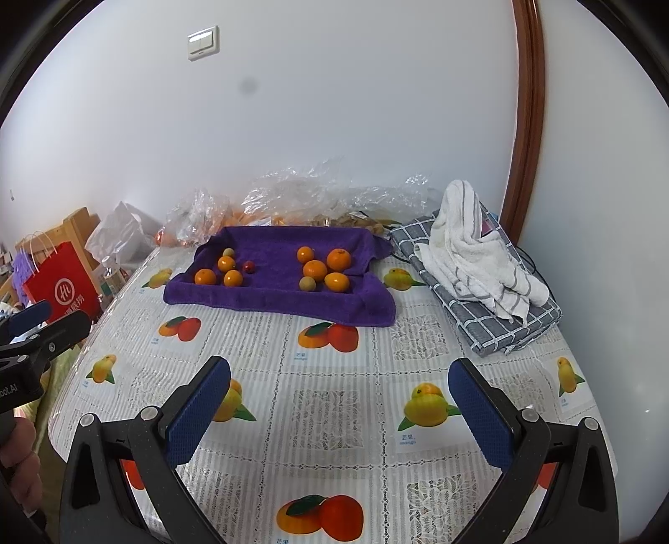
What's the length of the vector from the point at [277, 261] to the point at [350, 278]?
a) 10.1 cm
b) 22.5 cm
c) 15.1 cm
c) 15.1 cm
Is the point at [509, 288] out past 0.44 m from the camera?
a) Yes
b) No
b) No
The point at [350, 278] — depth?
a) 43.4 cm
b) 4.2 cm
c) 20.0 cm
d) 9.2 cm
a) 43.4 cm
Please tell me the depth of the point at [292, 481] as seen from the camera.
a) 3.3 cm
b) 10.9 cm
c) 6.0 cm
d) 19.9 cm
d) 19.9 cm
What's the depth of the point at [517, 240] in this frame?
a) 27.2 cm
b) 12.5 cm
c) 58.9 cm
c) 58.9 cm
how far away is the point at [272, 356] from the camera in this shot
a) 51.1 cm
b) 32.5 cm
b) 32.5 cm
